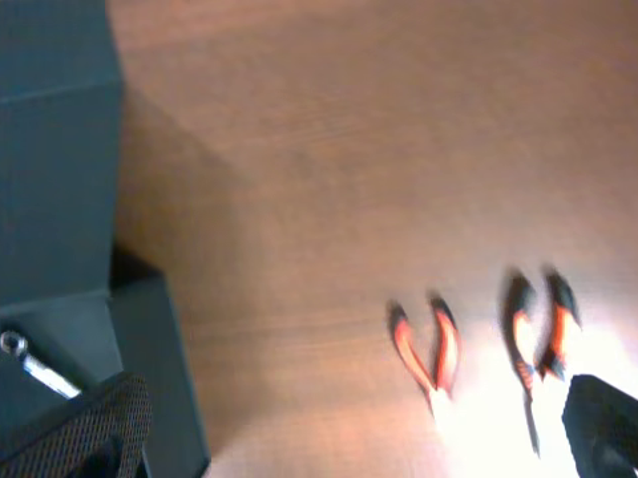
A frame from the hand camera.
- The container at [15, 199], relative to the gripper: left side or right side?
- left
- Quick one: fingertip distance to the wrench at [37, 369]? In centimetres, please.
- 40.3 centimetres
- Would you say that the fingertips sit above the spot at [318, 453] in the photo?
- yes
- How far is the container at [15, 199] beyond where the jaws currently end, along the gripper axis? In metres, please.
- 0.235 metres
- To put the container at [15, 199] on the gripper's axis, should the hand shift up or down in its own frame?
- down
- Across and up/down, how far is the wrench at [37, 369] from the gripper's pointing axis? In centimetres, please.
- left by 28.0 centimetres, then down by 19.0 centimetres
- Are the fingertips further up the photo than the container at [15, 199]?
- no
